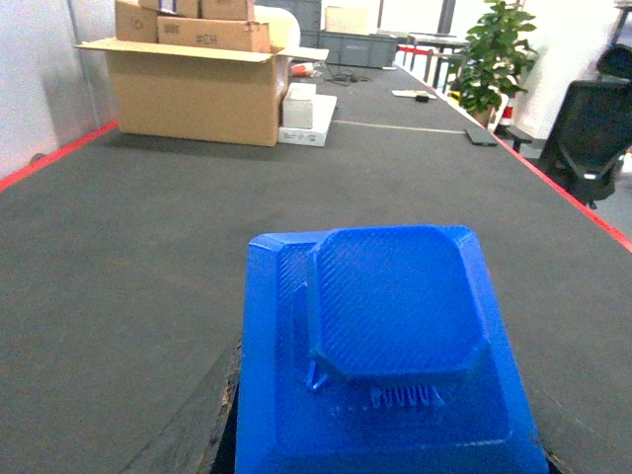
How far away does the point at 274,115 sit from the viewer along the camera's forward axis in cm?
111.5

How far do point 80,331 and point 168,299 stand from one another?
0.365 feet

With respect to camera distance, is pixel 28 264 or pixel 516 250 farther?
pixel 516 250

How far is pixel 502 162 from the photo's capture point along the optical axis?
1210 millimetres

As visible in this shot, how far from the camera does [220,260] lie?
65.6cm

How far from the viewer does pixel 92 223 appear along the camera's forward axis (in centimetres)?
72.8

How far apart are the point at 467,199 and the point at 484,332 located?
953 mm

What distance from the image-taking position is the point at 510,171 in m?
1.153

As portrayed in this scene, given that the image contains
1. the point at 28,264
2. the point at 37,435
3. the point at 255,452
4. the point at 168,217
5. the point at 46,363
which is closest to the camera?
the point at 255,452

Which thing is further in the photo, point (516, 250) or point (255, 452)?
point (516, 250)

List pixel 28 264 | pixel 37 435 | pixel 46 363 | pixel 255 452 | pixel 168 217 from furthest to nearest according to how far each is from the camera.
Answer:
pixel 168 217
pixel 28 264
pixel 46 363
pixel 37 435
pixel 255 452

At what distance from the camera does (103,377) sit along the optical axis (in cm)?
44.2

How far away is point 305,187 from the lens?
94.3 centimetres

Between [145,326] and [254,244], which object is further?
[145,326]

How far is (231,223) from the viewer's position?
2.506ft

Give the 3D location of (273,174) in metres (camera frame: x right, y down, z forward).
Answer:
(-0.129, -0.181, 0.993)

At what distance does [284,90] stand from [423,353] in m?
1.281

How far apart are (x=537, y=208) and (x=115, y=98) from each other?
1.139m

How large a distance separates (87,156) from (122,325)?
0.679 m

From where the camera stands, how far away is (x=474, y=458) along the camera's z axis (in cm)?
6.2

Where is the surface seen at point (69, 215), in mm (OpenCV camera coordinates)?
(-477, -58, 744)

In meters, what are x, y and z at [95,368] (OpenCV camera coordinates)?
(-0.260, 0.138, 0.450)
